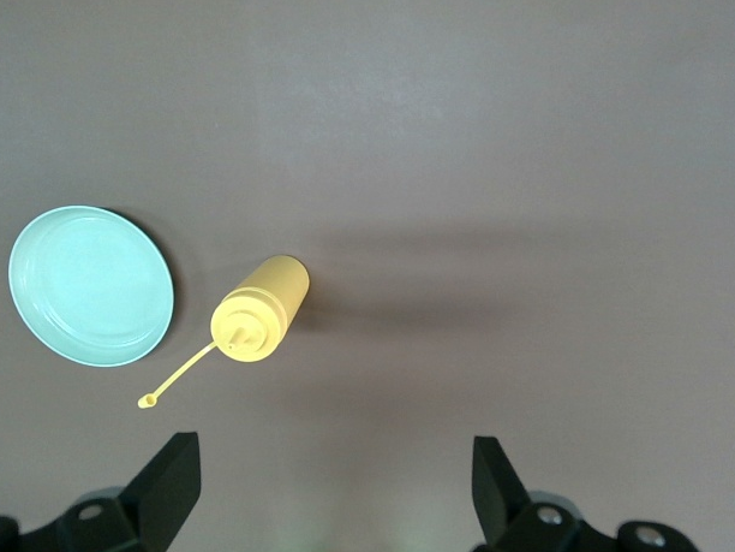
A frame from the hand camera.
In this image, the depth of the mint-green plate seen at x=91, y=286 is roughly 56.9cm.
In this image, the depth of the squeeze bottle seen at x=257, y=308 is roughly 39.6cm.
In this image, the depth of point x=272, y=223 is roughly 54.3cm.
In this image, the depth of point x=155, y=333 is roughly 56.6cm.
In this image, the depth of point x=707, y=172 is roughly 50.2cm.
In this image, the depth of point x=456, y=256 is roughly 54.0cm.
